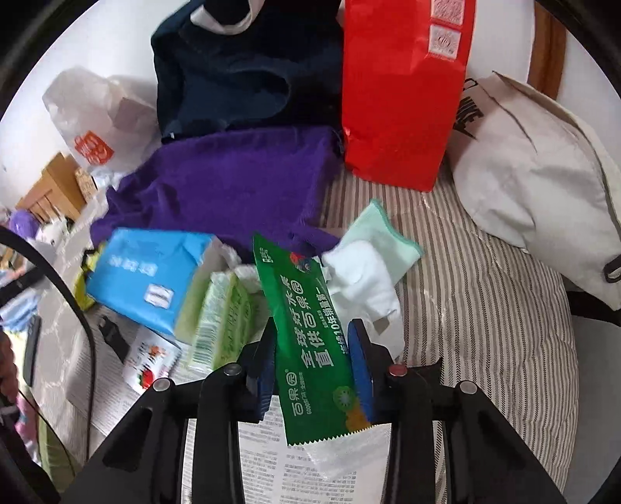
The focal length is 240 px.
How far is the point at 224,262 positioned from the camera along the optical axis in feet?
0.63

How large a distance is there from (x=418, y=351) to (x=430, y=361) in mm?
14

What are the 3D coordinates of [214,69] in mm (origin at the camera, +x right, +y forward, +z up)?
(-179, 291, 345)

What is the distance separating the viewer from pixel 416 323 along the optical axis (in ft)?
0.59

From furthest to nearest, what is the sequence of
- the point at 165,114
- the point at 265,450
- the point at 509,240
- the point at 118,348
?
the point at 165,114
the point at 509,240
the point at 118,348
the point at 265,450

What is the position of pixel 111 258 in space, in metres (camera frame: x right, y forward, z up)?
(-0.204, 0.174, 0.005)

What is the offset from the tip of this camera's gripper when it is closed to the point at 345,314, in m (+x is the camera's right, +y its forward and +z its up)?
(0.019, 0.026, 0.003)

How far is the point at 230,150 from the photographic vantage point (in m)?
0.33

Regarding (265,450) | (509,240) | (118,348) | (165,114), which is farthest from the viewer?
(165,114)

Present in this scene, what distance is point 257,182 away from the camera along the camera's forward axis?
0.939ft

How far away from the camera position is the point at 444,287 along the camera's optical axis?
19.5 cm

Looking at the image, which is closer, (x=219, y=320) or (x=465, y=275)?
(x=219, y=320)

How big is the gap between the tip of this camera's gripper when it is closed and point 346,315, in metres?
0.03

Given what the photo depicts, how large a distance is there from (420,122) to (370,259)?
152 mm

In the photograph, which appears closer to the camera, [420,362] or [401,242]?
[420,362]

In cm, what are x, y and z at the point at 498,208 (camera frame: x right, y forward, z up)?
(18.9, 18.8, 5.7)

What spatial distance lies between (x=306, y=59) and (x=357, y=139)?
0.599ft

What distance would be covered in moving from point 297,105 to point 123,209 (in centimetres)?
29.8

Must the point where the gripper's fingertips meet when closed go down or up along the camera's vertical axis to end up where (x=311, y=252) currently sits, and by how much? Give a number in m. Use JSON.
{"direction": "up", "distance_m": 0.046}

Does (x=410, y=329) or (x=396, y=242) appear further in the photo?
(x=396, y=242)

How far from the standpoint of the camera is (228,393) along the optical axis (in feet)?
0.21

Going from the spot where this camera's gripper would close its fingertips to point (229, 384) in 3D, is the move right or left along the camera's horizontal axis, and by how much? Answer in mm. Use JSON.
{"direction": "left", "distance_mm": 29}

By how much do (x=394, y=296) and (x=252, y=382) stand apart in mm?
119

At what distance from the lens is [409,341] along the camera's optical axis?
17.3 cm

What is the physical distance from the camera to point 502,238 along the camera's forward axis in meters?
0.21

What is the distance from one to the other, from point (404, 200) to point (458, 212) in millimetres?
69

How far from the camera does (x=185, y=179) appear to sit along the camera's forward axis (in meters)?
0.31
